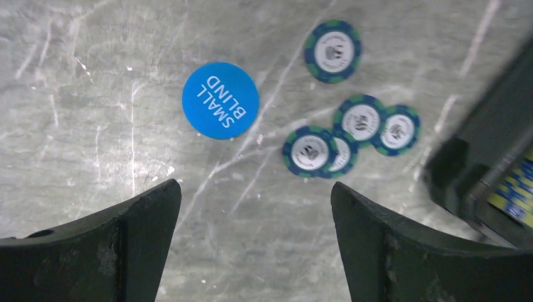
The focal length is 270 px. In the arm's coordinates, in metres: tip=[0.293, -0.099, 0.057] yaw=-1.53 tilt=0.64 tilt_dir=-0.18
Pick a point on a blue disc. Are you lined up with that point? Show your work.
Blue disc: at (220, 94)
Where the gripper would land, going straight down: (246, 157)
Offset right in the image ≈ -0.017 m
Offset up in the image ≈ 0.046 m
Image right, in the arm's axes = (cos(yaw), sin(yaw)) = (cos(-1.53), sin(-1.53)) = (0.041, -0.999)
Image up, in the arm's axes = (-sin(yaw), cos(yaw)) = (0.999, 0.041)
Move = offset right · image right + offset up · image up = -0.017 · (0.041, -0.999) + 0.046 · (0.999, 0.041) = (0.045, 0.019) m
New position = tip + move = (0.293, -0.099) + (0.045, 0.019) = (0.338, -0.080) m
Length of the move = √(0.045² + 0.019²) = 0.049 m
Lined up (within 0.02 m)? 0.049 ≥ 0.02, so no
